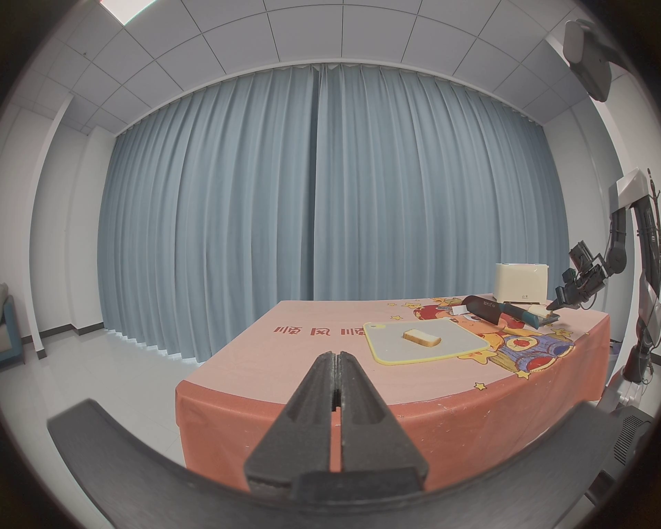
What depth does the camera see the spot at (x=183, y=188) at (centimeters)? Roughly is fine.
Roughly 125 cm from the viewpoint.
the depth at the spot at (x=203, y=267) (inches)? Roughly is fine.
The spot at (x=203, y=267) sits about 49 in away.
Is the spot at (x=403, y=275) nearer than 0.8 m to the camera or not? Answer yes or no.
no
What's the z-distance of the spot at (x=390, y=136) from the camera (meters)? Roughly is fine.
Estimated at 1.20 m.
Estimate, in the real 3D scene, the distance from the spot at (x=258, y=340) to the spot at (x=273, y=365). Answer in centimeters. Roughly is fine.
Close to 11 cm.
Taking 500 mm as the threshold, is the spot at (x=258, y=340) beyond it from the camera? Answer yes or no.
no
